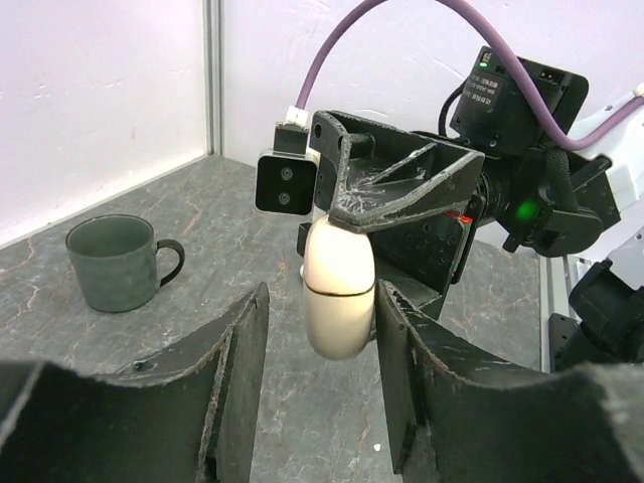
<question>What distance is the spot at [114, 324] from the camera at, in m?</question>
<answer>0.452</answer>
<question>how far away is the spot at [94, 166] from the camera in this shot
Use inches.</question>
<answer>26.1</answer>
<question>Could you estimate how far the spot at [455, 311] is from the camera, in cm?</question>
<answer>55.3</answer>
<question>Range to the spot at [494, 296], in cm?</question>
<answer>59.2</answer>
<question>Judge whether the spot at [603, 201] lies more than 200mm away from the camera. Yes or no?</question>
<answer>Yes.</answer>
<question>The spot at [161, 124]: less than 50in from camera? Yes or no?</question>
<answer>Yes.</answer>
